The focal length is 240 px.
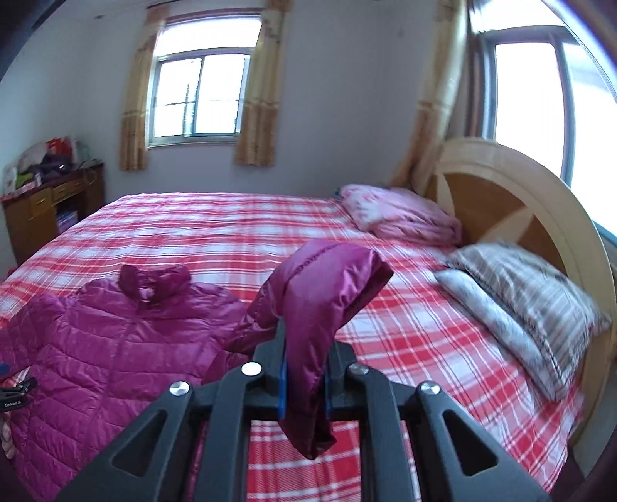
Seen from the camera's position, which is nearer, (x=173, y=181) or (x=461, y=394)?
(x=461, y=394)

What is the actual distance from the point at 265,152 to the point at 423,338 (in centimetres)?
192.4

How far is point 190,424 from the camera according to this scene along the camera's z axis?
5.3cm

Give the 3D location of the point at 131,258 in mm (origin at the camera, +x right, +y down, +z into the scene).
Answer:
(-512, -13, 588)

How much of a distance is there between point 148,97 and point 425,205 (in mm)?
2503

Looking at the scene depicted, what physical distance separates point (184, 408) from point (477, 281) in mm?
753

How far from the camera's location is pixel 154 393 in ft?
0.793

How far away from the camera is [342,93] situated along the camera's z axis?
5.730ft

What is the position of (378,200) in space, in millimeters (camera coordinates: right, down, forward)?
(360, -288, 1016)

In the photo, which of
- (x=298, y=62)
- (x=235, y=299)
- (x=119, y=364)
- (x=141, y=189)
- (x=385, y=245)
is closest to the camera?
(x=119, y=364)

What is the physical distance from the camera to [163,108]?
1.689 metres

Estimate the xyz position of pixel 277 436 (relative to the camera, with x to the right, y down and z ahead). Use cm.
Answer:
(-3.0, 22.5, 24.8)

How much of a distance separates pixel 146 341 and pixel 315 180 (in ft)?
6.715

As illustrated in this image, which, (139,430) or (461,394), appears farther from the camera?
(461,394)

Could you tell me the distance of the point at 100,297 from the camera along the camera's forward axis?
37.1 cm

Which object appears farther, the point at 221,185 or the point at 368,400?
the point at 221,185

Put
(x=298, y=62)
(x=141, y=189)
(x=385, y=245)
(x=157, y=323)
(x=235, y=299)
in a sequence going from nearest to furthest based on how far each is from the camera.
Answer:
(x=157, y=323), (x=235, y=299), (x=385, y=245), (x=298, y=62), (x=141, y=189)

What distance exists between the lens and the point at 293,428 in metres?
0.082

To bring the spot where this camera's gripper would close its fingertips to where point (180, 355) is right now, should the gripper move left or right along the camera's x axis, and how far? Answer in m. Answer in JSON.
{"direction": "left", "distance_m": 0.187}

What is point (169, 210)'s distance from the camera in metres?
0.988

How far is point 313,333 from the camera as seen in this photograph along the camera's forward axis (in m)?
0.085

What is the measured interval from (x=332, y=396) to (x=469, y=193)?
1.224 m

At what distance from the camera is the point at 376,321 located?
1.582ft

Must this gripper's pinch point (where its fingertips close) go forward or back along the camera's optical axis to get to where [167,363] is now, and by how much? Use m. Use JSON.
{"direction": "forward", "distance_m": 0.170}

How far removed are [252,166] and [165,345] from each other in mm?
1983

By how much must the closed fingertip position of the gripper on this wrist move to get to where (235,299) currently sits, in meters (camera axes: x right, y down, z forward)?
(-0.130, 0.036, 0.329)

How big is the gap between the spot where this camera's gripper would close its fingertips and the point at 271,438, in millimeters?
225
